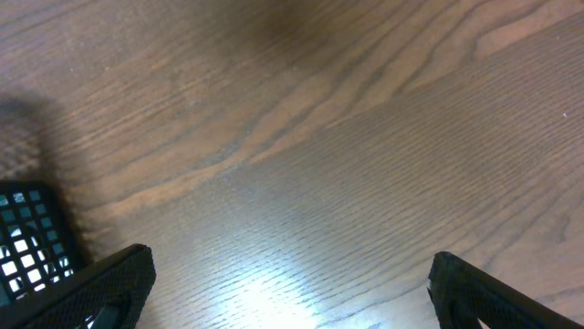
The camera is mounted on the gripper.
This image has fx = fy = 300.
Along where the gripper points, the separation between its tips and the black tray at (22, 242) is 10.5 centimeters.
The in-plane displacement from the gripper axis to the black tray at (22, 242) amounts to 20.4 centimeters to the left and 7.7 centimeters down.
